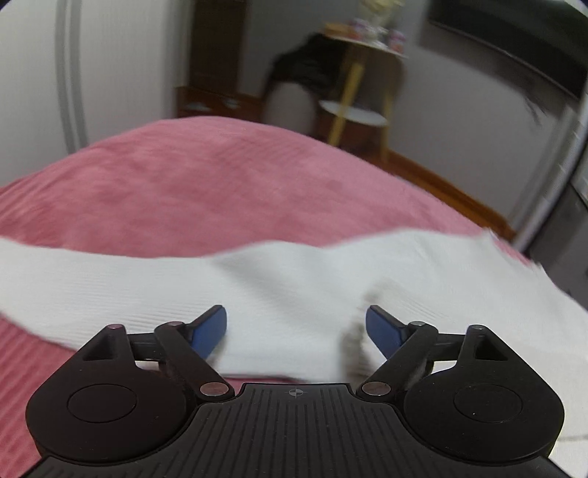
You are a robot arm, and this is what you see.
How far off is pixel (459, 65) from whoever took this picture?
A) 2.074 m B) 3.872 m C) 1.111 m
C
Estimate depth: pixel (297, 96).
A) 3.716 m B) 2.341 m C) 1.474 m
C
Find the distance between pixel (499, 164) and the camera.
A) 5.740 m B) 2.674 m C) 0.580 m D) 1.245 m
D
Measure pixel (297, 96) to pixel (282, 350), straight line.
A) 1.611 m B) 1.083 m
A
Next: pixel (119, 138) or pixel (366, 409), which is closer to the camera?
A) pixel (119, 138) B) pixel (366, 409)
B
